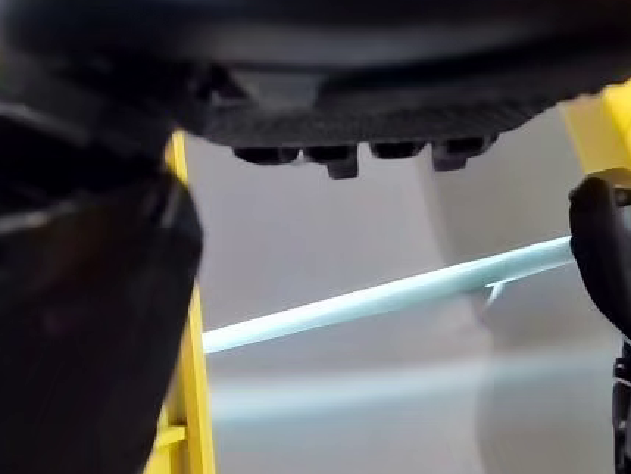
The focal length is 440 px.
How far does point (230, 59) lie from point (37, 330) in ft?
0.125

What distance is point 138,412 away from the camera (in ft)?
0.225

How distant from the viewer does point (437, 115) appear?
2.53 inches

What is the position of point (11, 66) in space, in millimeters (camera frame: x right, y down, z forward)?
(-35, -20, 51)

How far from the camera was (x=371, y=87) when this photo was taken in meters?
0.056

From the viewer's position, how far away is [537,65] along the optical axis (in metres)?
0.053

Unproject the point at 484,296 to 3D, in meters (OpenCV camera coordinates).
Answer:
(0.339, 0.119, 0.885)

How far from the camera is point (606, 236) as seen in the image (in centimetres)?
29.8

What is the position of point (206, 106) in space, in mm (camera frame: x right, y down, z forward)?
(-15, -17, 60)

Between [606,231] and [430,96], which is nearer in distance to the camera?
[430,96]

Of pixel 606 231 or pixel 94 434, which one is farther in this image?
pixel 606 231

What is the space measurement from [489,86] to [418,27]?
1.3 centimetres

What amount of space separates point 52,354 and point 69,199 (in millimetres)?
18

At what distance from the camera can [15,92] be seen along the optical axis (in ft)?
0.168

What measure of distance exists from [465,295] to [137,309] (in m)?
0.908

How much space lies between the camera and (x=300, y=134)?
0.071m

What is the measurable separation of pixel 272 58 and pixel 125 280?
33 mm

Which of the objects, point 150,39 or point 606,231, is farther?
point 606,231

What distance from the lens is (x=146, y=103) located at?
0.191 ft

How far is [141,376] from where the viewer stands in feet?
0.216

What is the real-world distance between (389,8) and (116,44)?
31mm
